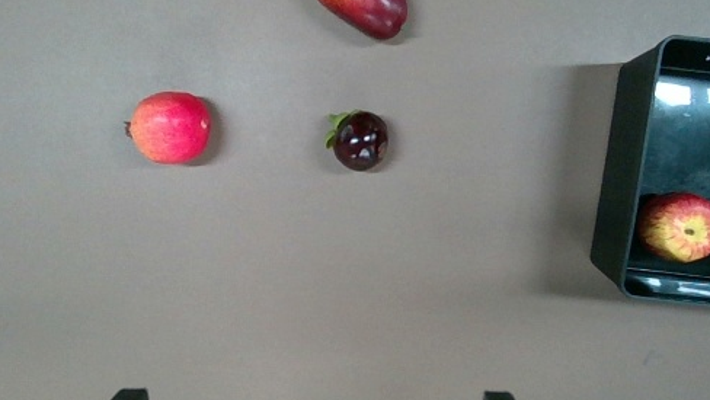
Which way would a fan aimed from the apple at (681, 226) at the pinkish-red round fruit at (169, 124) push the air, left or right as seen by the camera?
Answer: left
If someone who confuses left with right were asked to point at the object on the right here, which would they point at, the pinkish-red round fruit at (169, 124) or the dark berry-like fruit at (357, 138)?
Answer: the pinkish-red round fruit
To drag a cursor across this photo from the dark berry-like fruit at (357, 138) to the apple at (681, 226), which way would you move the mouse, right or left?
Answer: right
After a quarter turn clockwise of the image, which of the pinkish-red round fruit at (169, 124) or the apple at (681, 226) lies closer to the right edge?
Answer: the pinkish-red round fruit
